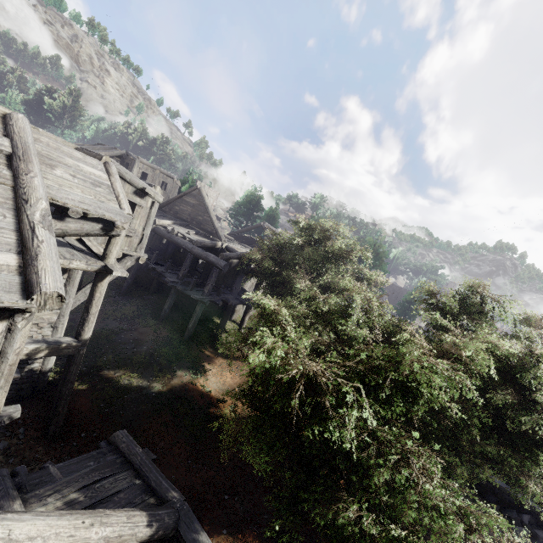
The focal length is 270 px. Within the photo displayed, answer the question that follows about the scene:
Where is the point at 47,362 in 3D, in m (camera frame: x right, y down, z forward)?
(-8.47, 3.44, 10.24)

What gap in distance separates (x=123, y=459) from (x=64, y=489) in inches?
47.6

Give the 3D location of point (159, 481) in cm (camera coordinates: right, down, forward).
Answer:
(-232, 436, 564)

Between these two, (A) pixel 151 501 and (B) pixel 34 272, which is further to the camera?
(A) pixel 151 501

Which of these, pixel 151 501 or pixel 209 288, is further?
pixel 209 288

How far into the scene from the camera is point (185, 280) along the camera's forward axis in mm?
17125

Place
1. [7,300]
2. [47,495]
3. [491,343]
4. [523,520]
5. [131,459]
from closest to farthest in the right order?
[7,300] < [47,495] < [131,459] < [491,343] < [523,520]

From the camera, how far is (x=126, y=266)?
1145 centimetres

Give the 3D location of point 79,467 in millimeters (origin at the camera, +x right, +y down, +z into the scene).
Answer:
(-3937, 4007, 5562)

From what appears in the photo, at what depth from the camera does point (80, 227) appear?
7.45m

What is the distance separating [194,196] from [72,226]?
14.4 m

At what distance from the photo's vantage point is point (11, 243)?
5129 mm

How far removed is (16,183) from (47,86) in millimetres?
69270

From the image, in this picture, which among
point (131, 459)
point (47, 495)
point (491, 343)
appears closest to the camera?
point (47, 495)

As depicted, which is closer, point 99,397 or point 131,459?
point 131,459

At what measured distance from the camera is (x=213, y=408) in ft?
41.3

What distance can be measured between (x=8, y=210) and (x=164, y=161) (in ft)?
272

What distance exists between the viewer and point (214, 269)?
15688 mm

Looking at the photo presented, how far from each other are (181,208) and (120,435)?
1791cm

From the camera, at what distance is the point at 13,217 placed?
5.50 m

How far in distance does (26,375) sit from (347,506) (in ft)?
37.6

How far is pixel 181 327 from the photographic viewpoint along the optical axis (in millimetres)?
16062

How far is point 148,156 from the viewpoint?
7600 centimetres
